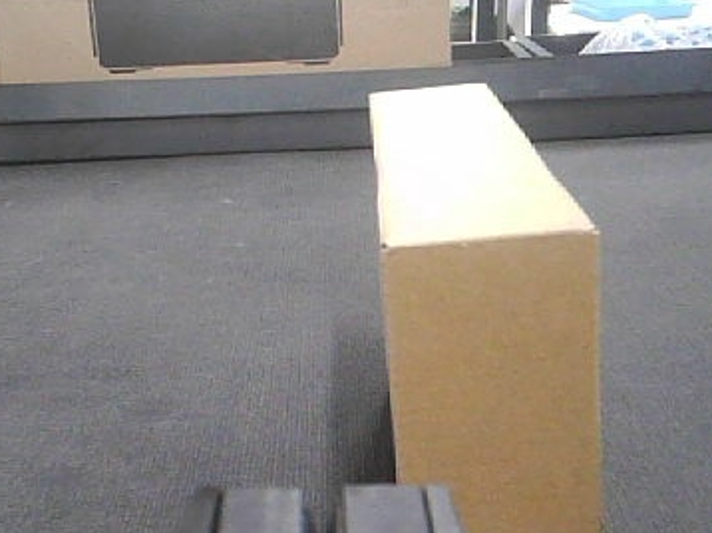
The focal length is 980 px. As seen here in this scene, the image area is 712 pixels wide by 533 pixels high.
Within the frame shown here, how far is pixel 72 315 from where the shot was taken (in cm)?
60.7

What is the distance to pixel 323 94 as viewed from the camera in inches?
38.14

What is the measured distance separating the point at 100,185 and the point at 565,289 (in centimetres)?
71.0

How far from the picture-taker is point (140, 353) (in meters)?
0.55

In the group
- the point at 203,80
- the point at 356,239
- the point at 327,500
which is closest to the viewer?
the point at 327,500

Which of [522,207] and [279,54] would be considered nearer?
[522,207]

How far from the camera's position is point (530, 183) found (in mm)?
284

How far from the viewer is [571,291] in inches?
9.79

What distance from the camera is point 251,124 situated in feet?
3.20

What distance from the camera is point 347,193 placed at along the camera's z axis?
2.710ft

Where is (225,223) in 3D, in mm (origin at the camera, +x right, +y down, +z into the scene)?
(-101, -33, 767)

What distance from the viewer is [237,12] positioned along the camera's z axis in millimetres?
969

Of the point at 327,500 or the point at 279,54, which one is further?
the point at 279,54

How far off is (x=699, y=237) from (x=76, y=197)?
51.0cm

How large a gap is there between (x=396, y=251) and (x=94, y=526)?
0.22m

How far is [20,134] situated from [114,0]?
0.528 feet

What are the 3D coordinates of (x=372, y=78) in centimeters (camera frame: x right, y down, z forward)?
(1.7, -18.2, 96.4)

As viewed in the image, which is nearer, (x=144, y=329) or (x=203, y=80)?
(x=144, y=329)

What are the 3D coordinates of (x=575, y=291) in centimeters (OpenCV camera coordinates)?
(5.5, 0.6, 24.9)

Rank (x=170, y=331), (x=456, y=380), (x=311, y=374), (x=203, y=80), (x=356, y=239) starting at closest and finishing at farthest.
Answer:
(x=456, y=380) → (x=311, y=374) → (x=170, y=331) → (x=356, y=239) → (x=203, y=80)

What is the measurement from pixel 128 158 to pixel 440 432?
786mm

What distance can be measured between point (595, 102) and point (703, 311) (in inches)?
17.47

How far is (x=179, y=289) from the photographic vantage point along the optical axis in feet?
2.10
